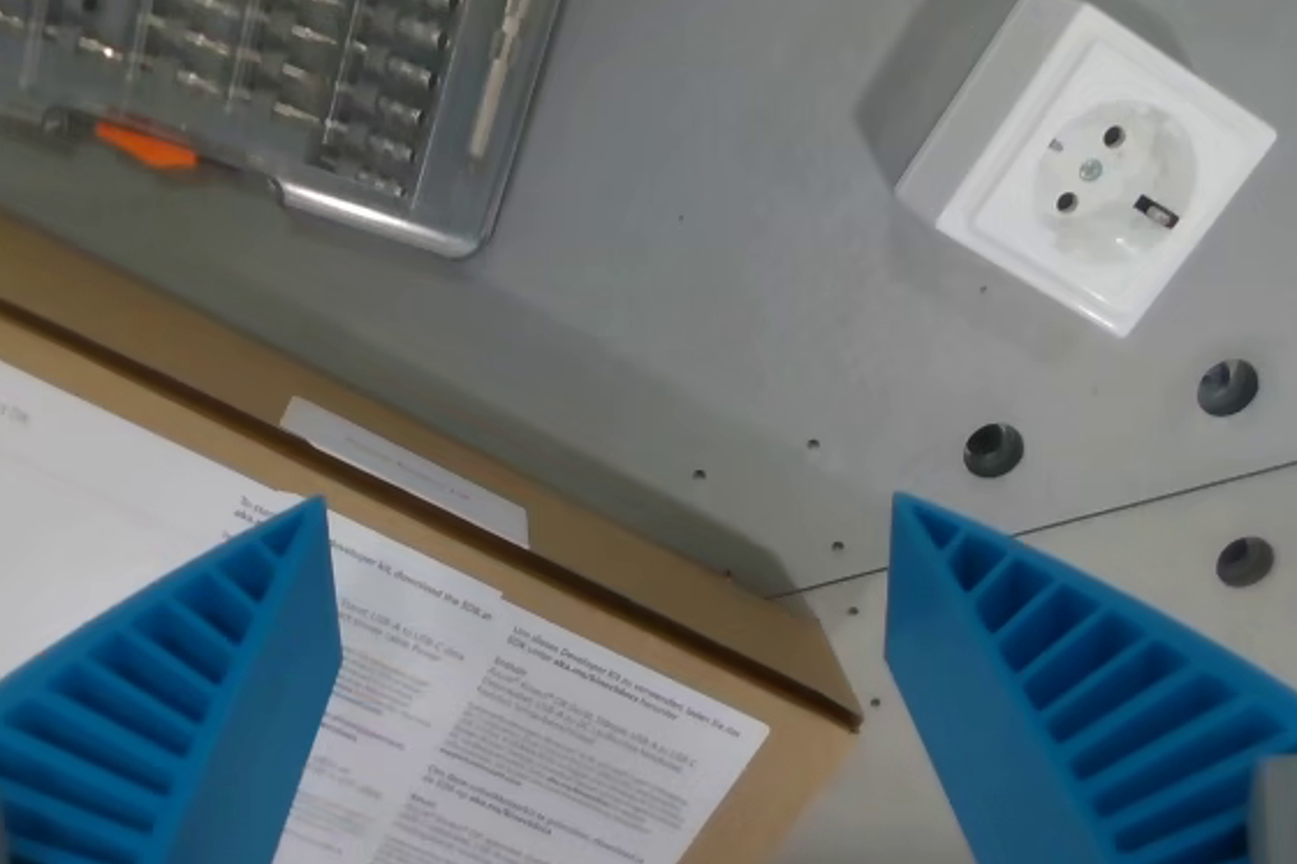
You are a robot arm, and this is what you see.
Operator: How far into the scene is the white socket, counting from the camera? Round it. Say it as you would aloud.
Robot: thirty-six centimetres
Operator: check: width of the white socket < 3.1 centimetres? True or false?
Robot: false
